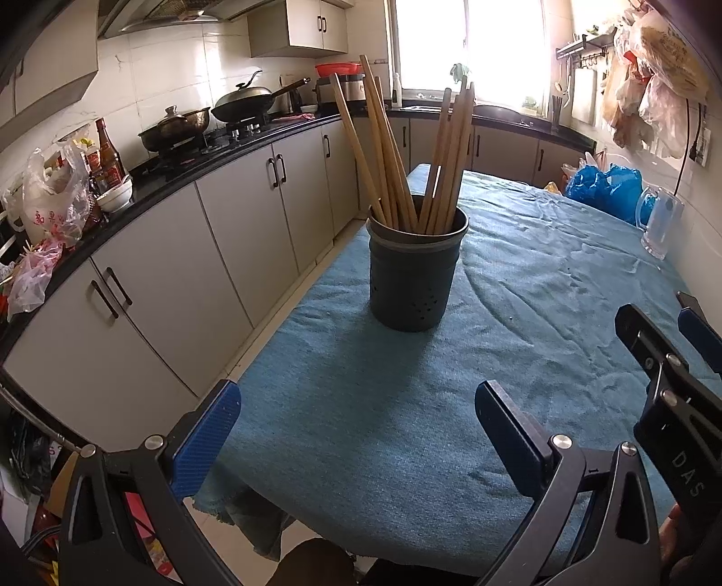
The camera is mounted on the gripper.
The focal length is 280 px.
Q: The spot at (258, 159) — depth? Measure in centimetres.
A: The spot at (258, 159) sits about 89.8 cm away.
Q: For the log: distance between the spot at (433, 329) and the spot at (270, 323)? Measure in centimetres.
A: Roughly 110.7 cm in a straight line.
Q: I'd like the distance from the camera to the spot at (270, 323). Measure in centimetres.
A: 124.5 cm.
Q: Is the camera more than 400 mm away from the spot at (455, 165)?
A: No.
